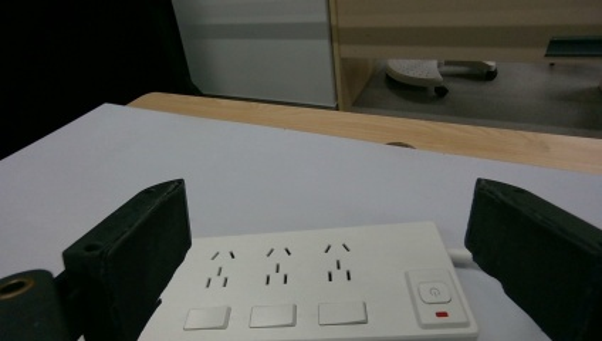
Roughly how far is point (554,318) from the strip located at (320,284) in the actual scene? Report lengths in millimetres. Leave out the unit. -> 153
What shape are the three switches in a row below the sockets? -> Rectangular
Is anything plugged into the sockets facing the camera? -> No, they're empty
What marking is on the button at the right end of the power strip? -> A power symbol
